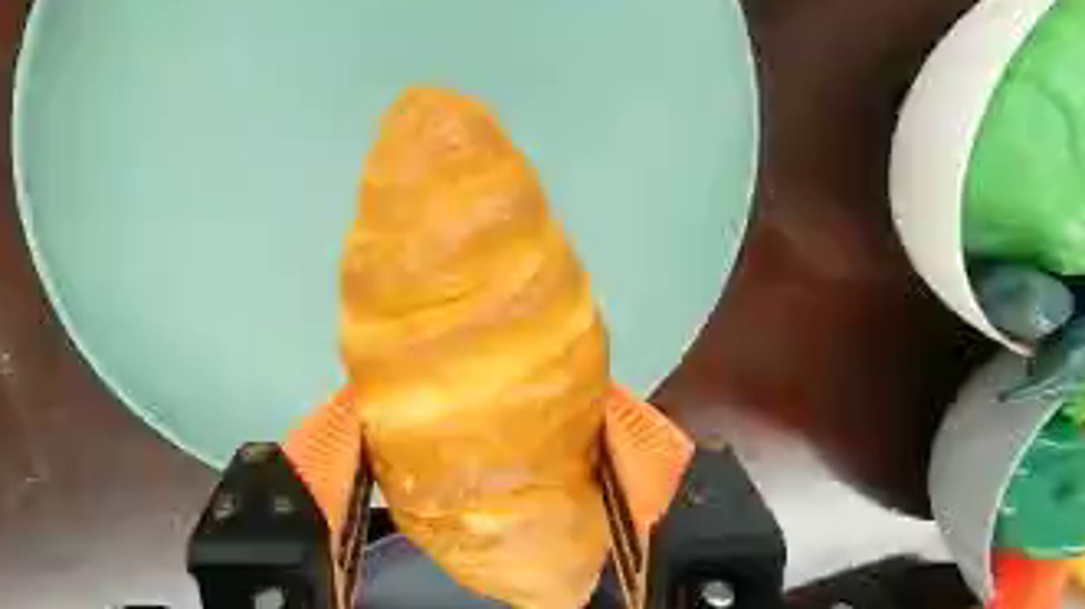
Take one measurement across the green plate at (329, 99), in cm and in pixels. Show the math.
Real size ≈ 24.2 cm
Endpoints: (14, 153), (741, 30)
Size in pixels = sqrt((741 - 14)^2 + (153 - 30)^2) = 737 px
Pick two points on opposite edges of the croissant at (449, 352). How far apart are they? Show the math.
Real size ≈ 5.8 cm
Endpoints: (342, 354), (604, 350)
Size in pixels = sqrt((604 - 342)^2 + (354 - 350)^2) = 262 px
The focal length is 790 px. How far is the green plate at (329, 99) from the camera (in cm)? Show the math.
Depth = focal length * real size / size in pixels = 790 * 24.2 / 737 = 25.9 cm
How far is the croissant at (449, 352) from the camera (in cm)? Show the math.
Depth = focal length * real size / size in pixels = 790 * 5.8 / 262 = 17.5 cm
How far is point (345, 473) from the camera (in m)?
0.161
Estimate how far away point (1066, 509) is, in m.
0.334
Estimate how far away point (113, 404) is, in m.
0.281
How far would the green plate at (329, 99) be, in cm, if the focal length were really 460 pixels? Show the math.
Depth = focal length * real size / size in pixels = 460 * 24.2 / 737 = 15.1 cm
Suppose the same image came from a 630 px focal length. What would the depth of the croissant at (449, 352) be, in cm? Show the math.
Depth = focal length * real size / size in pixels = 630 * 5.8 / 262 = 13.9 cm
